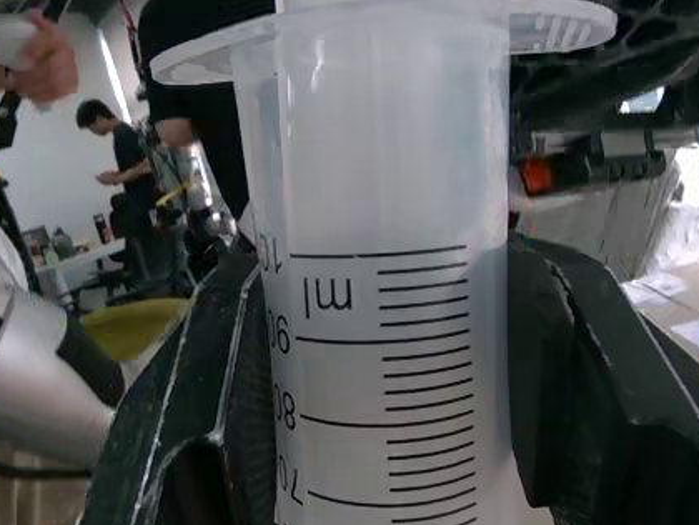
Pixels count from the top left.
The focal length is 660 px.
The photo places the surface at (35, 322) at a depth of 28.1 centimetres.
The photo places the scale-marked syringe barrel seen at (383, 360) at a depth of 8.2 centimetres.
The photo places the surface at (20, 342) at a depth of 27.2 centimetres.
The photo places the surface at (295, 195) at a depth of 8.2 centimetres.
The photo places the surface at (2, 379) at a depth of 26.5 centimetres.
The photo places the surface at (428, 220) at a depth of 8.0 centimetres.
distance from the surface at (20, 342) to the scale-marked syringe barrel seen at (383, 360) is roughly 23.9 centimetres
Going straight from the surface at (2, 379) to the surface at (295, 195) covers 23.5 centimetres.
